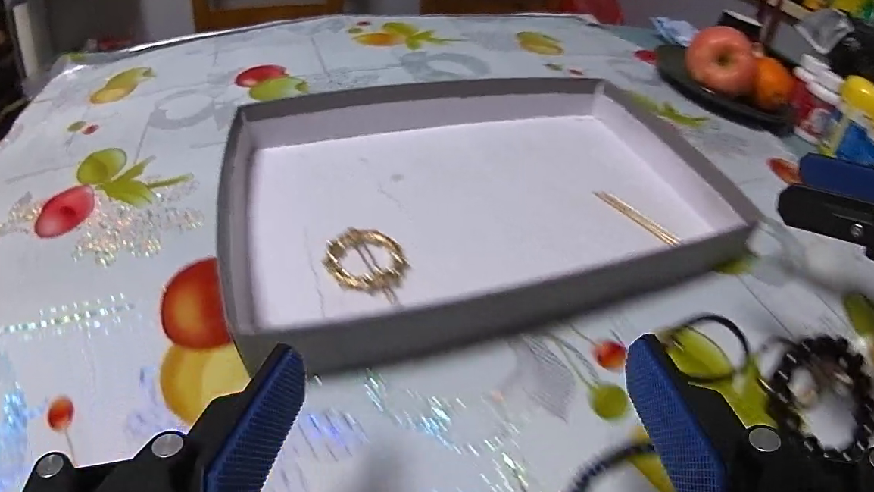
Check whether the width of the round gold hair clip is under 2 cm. no
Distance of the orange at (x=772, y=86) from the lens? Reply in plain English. Somewhere near 45.9 cm.
